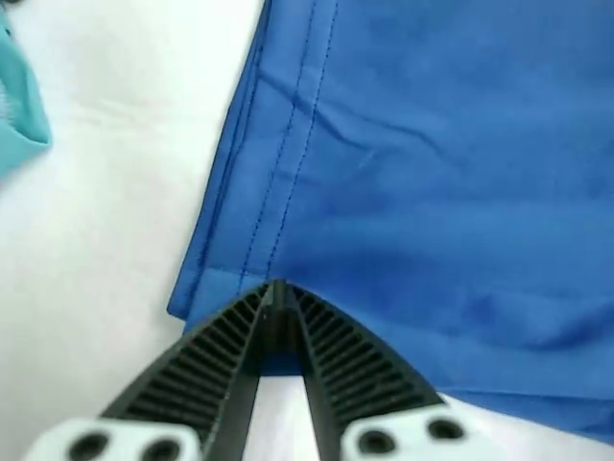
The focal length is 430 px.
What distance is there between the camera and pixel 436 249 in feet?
0.449

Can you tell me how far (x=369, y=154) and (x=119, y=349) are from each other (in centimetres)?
10.6

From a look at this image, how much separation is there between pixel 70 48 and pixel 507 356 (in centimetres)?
18.1

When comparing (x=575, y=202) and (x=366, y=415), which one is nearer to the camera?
(x=366, y=415)

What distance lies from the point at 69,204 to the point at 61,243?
14 millimetres

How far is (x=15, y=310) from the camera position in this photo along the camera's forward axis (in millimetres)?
152

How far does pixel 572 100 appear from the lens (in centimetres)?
13.8

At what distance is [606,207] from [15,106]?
0.198 metres

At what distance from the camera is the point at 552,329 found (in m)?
0.131

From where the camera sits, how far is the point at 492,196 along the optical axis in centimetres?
13.8

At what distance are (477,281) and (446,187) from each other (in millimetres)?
31

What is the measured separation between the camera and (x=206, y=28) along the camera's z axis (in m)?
0.152

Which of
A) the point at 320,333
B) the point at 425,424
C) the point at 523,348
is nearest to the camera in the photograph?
the point at 425,424

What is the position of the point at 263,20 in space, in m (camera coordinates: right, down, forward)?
(-0.015, -0.073, 0.150)

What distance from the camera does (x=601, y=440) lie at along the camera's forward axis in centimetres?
12.8

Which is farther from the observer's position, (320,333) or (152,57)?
(152,57)

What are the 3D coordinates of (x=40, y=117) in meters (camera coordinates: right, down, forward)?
(-0.094, -0.040, 0.154)

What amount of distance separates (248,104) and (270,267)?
56 mm

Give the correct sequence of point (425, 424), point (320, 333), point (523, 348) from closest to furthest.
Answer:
1. point (425, 424)
2. point (320, 333)
3. point (523, 348)

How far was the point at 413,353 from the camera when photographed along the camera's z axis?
0.135m

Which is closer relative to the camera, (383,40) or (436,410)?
(436,410)

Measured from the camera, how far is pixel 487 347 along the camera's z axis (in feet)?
0.436

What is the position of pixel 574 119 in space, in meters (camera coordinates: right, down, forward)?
(0.085, -0.036, 0.138)
